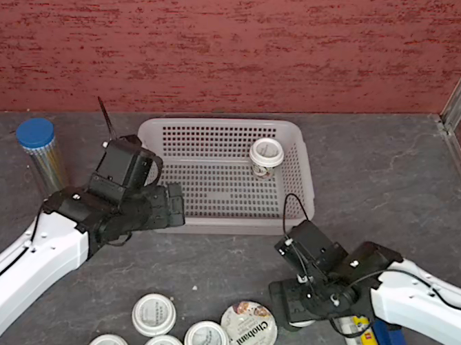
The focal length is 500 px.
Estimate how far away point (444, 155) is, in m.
1.17
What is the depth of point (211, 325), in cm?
83.1
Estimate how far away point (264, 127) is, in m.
1.09
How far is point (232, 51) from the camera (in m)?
1.13
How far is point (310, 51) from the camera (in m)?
1.13
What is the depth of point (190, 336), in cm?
80.9
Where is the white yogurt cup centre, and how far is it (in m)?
(207, 343), 0.820 m
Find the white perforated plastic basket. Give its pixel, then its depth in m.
(211, 160), 1.130 m
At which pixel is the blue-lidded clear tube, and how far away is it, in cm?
(37, 135), 91.1 cm
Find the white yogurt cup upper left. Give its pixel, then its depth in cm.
(152, 315), 84.6 cm
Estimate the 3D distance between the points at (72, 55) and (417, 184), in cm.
82.7
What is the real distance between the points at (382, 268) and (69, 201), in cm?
37.9
